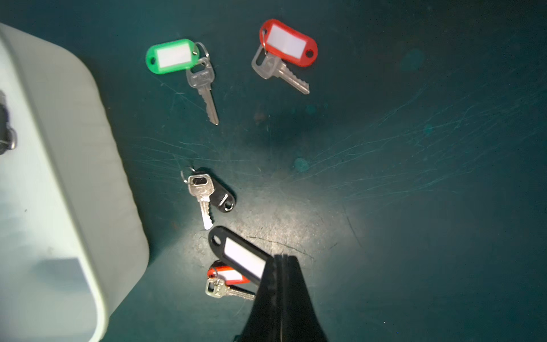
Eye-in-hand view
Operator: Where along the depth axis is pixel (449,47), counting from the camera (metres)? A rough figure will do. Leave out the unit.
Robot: 0.15
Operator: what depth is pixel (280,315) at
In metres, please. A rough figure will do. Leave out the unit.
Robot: 0.07
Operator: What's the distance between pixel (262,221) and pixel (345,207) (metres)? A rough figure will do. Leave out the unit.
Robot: 0.08
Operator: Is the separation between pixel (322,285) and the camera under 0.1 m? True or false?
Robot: false
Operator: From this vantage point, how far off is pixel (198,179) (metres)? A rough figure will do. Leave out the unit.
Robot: 0.18
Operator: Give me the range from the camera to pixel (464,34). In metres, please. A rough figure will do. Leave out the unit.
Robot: 0.15
